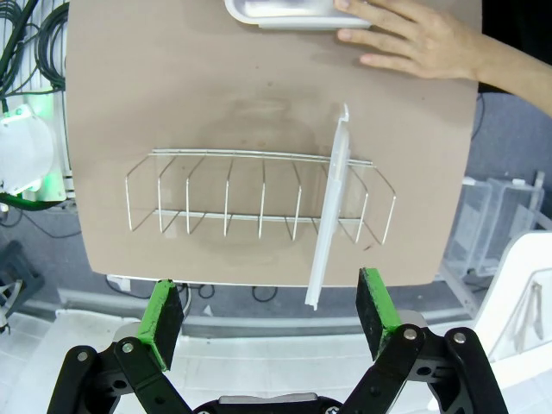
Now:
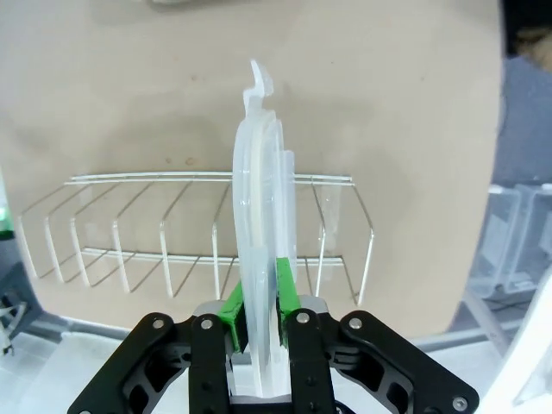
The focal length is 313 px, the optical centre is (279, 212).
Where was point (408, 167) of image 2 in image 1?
[408, 157]
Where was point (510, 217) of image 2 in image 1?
[481, 207]
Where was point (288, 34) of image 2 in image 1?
[337, 61]
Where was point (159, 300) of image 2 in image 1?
[219, 251]
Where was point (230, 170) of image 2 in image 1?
[290, 152]
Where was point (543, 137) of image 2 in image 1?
[516, 137]
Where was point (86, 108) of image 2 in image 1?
[174, 96]
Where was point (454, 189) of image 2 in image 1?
[438, 173]
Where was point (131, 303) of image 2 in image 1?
[193, 255]
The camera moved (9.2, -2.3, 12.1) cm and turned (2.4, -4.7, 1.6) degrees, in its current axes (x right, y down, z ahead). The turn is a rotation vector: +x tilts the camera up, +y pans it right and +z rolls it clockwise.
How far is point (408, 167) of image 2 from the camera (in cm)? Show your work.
In image 1: (408, 157)
Lens distortion: too large to triangulate
Depth ≈ 27.5 cm
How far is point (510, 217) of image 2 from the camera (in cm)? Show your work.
In image 1: (481, 207)
Lens distortion: too large to triangulate
Depth ≈ 121.3 cm
